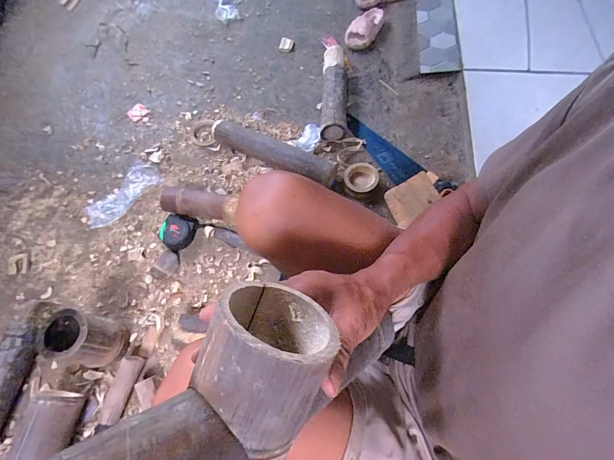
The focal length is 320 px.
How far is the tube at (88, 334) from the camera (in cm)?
65.9
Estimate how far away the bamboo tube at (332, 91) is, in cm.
97.4
